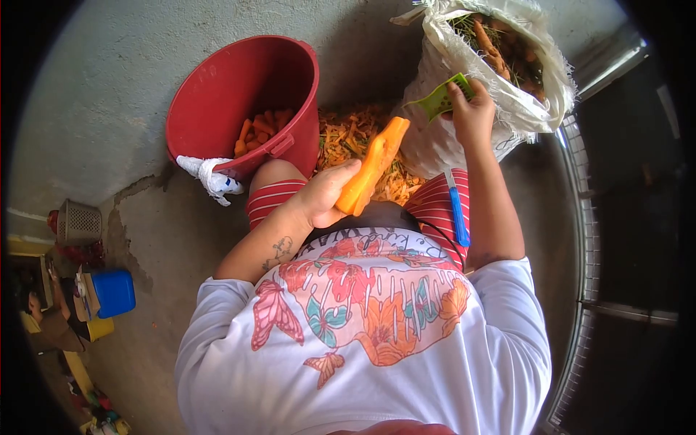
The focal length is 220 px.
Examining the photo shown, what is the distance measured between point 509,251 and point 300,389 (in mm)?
341

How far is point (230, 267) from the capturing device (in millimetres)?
313

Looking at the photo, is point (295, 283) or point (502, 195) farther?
point (502, 195)

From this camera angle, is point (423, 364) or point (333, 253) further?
point (333, 253)

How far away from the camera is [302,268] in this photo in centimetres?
26.9

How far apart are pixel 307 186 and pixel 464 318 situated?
261 millimetres

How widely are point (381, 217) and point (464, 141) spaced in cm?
19.6

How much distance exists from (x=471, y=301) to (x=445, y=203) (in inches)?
11.67

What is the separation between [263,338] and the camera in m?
0.203

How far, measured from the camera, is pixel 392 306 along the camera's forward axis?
23.2 cm

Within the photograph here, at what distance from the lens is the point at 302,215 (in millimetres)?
308

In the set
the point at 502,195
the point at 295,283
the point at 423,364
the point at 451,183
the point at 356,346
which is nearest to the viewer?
the point at 423,364

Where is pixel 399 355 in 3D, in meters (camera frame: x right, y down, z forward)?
(0.051, 0.138, 0.190)

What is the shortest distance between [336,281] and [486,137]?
0.956 feet

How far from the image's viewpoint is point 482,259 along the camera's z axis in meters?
0.324

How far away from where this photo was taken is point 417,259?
27.3cm

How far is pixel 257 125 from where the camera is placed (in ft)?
2.638

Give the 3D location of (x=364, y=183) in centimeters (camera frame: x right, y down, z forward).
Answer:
(2.1, -5.0, 31.2)

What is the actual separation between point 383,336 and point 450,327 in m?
0.071

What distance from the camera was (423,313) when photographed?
21.8 cm

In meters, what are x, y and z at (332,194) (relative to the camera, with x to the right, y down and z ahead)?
(-0.023, -0.032, 0.298)

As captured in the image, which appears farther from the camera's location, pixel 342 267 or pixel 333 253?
pixel 333 253

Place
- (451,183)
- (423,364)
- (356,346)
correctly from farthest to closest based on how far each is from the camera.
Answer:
(451,183) → (356,346) → (423,364)
